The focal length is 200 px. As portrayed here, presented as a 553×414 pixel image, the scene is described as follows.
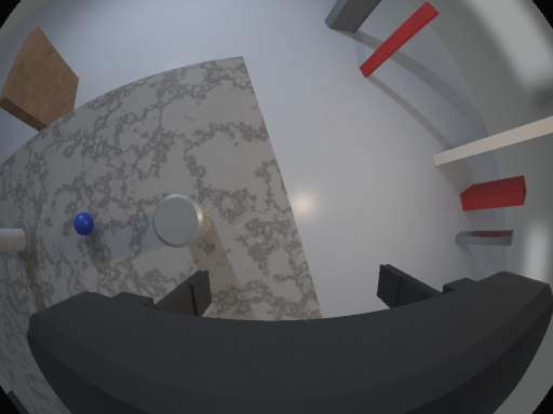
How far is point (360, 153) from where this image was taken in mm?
1187

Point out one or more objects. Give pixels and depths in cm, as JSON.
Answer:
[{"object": "can", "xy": [180, 220], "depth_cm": 18.0}, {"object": "ball", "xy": [83, 223], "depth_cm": 22.6}]

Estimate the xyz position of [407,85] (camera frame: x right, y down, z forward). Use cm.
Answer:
(125.8, -116.5, 143.6)

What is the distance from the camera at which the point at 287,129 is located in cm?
107.8

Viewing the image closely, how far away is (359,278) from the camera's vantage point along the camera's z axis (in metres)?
1.118

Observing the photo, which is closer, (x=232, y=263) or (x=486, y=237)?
(x=232, y=263)

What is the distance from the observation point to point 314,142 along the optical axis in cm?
111.2

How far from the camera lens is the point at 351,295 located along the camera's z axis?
43.22 inches

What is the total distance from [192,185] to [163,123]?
132 mm

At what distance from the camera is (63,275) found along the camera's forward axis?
227mm

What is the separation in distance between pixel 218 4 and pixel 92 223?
188.1cm

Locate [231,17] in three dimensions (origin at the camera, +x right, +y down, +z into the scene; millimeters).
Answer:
(-342, -1446, 1060)

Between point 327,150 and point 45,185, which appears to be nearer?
point 45,185

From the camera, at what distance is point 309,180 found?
108.4 cm

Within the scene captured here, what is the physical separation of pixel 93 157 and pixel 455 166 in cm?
255.4

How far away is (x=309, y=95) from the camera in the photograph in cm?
113.6

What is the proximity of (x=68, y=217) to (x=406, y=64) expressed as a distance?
2683 mm

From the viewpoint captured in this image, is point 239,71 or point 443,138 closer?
point 239,71
